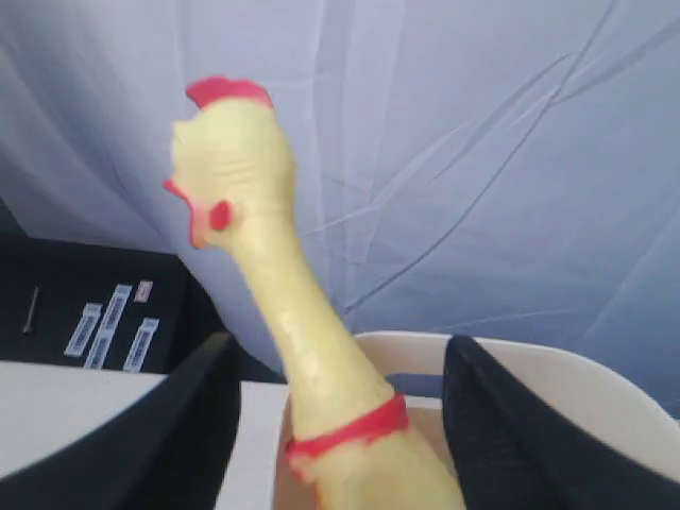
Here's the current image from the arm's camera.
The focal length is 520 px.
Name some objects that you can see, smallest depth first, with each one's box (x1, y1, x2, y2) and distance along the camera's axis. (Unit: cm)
1. beige bin: [274, 332, 680, 510], 25.1 cm
2. black case: [0, 236, 224, 373], 62.8 cm

